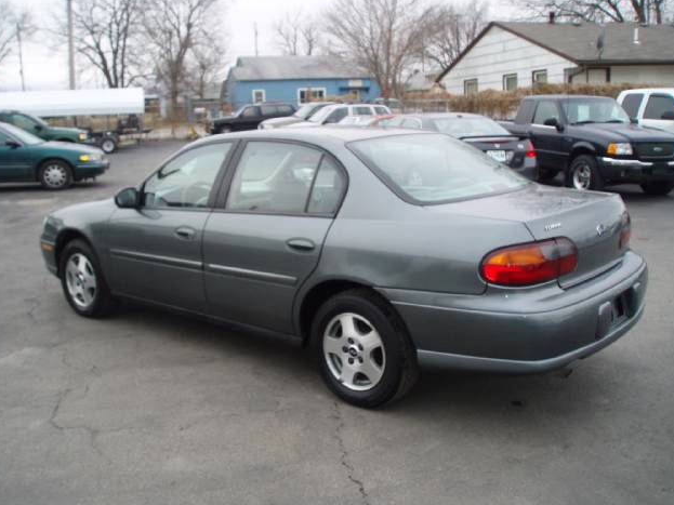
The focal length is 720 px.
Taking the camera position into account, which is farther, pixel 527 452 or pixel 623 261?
pixel 623 261

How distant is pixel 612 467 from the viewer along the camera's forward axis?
10.8 feet

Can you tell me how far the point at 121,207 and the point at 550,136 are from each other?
9.56m

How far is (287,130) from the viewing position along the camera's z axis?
4.70m

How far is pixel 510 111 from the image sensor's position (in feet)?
79.7

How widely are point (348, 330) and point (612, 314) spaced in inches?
55.4

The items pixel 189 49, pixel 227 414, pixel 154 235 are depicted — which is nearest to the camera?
pixel 227 414

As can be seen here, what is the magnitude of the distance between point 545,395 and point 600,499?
1.16m

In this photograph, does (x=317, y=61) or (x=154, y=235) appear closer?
(x=154, y=235)

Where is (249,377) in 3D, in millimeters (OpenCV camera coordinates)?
(-557, 798, 4575)

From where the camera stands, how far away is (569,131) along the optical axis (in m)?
12.6

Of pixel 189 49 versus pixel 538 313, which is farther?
pixel 189 49

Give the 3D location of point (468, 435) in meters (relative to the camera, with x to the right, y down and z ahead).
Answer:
(0.68, 0.94, 3.70)

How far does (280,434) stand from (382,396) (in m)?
0.58

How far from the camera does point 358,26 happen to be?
36560 mm

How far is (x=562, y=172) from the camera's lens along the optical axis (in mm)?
14076

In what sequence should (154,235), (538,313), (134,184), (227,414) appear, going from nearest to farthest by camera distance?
(538,313)
(227,414)
(154,235)
(134,184)

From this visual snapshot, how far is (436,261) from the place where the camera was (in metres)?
3.58

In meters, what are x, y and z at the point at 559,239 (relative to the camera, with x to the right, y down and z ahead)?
(1.11, -0.06, 3.60)

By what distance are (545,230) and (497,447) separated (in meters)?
1.10

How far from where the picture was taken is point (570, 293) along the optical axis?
359 centimetres

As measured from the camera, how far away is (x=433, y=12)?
36.1 meters

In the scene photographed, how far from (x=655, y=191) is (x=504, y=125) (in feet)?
10.2
